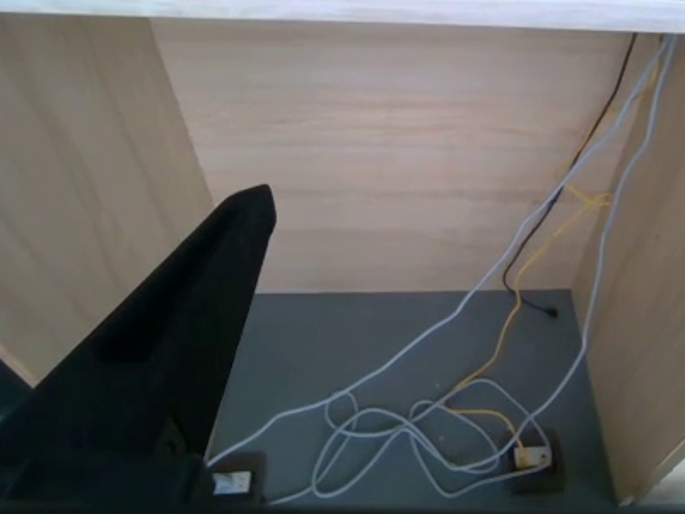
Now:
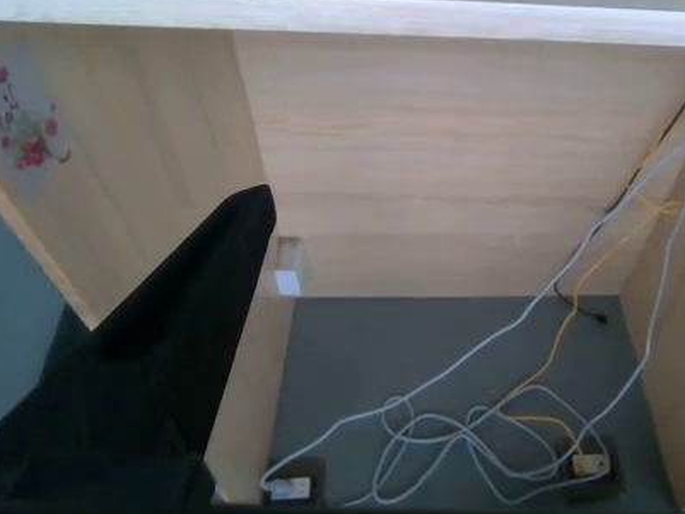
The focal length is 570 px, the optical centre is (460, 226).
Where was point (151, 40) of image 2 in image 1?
[33, 30]
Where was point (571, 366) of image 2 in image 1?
[517, 360]
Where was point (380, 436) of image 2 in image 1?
[321, 430]
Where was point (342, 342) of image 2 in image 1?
[289, 337]
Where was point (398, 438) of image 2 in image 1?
[340, 432]
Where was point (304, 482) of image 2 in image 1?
[244, 476]
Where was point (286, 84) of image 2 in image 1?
[209, 78]
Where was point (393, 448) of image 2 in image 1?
[335, 442]
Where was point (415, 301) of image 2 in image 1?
[365, 296]
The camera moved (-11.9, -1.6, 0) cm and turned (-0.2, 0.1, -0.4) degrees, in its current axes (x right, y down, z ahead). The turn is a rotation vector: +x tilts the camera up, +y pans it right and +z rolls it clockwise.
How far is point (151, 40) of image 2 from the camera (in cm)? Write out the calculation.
Same point in image 1: (33, 30)
Lens distortion: too large to triangulate
Depth by eye ≈ 55.2 cm
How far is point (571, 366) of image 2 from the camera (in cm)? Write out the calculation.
Same point in image 1: (517, 360)
Lens distortion: small
With the camera's turn undone = (517, 360) rotated by (0.2, -0.1, 0.4) degrees = (515, 358)
Disparity in x = 515 − 571 = -56 px
Pixels from centre = 515 − 460 = 55 px
Depth = (focal length × move right − pixels from centre × move ahead) ÷ disparity = (570 × (-11.9) − 55 × 0) ÷ (-56) = (-6783 − 0) ÷ (-56) = -6783 ÷ (-56) = 121.1 cm
